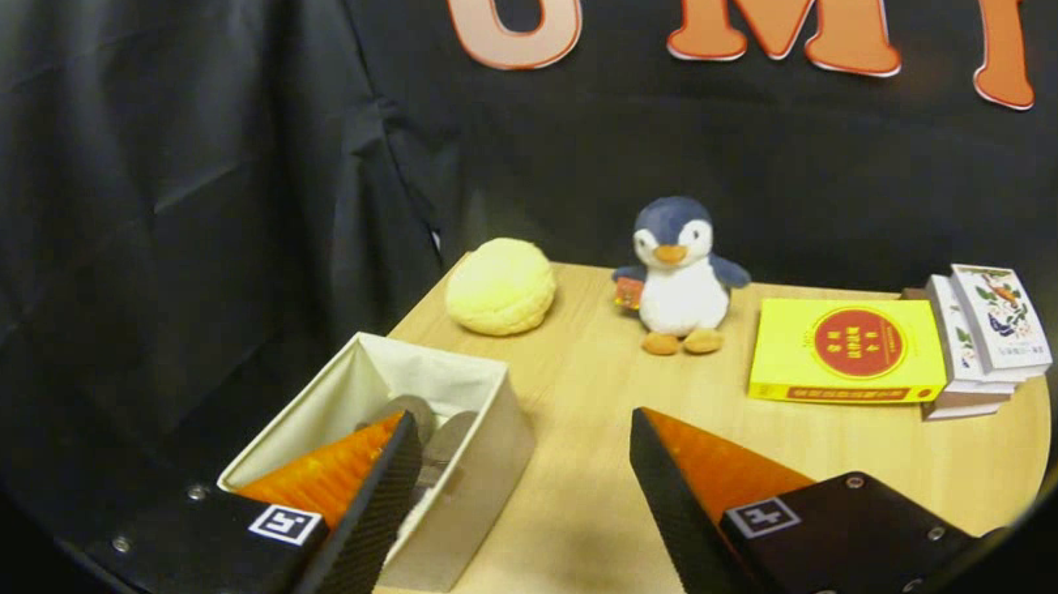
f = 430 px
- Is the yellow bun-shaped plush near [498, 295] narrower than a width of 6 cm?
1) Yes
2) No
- 2
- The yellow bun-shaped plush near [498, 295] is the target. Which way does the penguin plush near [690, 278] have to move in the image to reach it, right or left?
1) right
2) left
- 2
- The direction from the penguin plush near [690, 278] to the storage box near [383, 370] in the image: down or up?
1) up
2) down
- 2
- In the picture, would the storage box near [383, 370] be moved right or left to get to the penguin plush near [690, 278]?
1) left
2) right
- 2
